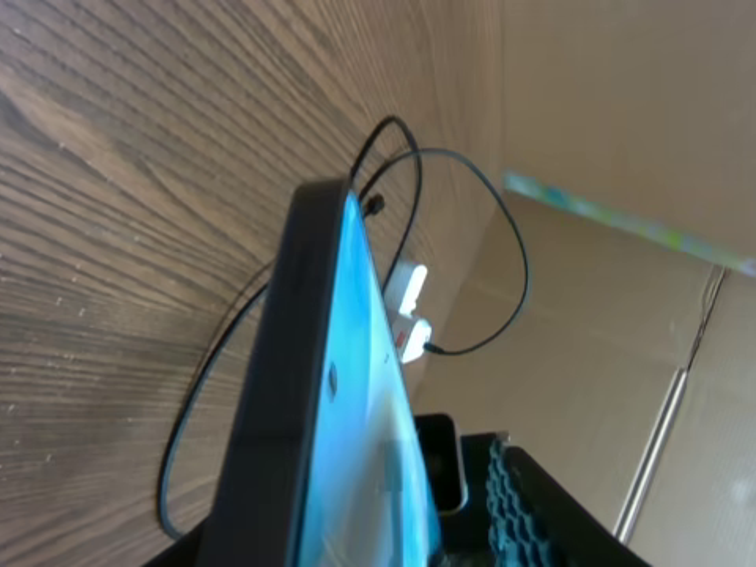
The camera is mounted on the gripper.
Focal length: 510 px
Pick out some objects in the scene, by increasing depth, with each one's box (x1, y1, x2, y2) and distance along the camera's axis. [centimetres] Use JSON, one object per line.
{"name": "black cable", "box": [158, 261, 272, 540], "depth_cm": 30.6}
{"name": "white plastic connector", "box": [391, 313, 432, 364], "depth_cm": 55.8}
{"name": "white plastic connector", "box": [384, 261, 428, 317], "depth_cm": 57.3}

